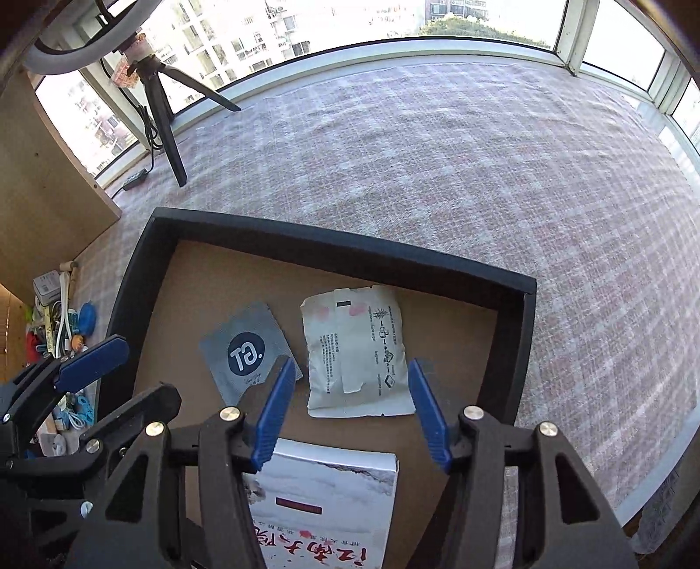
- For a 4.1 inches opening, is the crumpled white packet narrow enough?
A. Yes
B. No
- A. Yes
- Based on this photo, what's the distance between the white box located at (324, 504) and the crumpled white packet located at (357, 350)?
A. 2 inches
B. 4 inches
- B. 4 inches
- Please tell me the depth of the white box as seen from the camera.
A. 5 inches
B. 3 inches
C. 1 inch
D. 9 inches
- A. 5 inches
